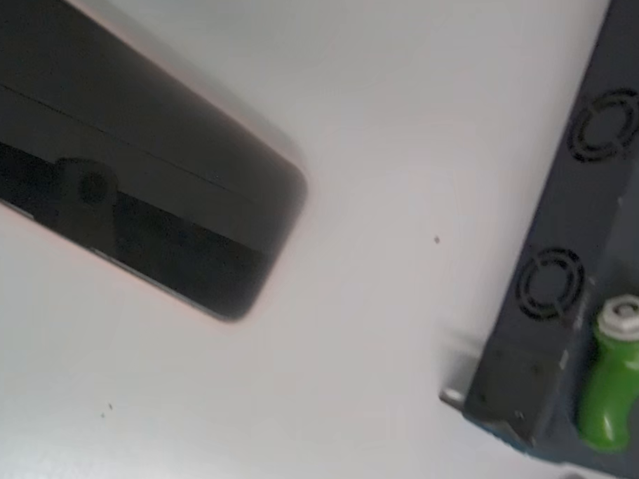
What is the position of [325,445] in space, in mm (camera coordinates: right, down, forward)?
(2, 99, 236)

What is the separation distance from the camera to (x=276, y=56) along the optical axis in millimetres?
207

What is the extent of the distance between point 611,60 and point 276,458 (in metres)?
0.258

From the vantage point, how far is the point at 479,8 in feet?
0.828

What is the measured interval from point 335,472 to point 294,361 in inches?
2.49

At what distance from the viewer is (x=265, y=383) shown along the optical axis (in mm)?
218

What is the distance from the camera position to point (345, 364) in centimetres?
23.7

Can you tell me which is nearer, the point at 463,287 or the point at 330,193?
the point at 330,193

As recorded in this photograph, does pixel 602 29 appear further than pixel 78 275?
Yes

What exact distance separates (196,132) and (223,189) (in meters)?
0.023

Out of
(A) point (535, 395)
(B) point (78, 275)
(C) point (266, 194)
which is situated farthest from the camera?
(A) point (535, 395)

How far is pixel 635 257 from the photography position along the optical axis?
0.833ft

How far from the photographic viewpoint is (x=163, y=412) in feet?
0.644

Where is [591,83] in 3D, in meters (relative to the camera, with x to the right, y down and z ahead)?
(0.141, -0.076, 0.282)

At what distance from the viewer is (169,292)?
0.615 ft

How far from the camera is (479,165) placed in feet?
0.860

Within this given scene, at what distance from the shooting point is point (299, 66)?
21.2 cm

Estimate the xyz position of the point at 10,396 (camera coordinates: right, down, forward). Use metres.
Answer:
(-0.123, 0.059, 0.167)

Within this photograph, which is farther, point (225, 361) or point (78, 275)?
point (225, 361)

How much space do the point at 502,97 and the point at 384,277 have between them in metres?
0.107

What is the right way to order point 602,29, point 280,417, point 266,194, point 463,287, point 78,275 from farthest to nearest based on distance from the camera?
point 602,29 > point 463,287 > point 280,417 > point 266,194 > point 78,275

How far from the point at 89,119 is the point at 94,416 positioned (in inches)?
4.46

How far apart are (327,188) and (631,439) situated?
0.207m
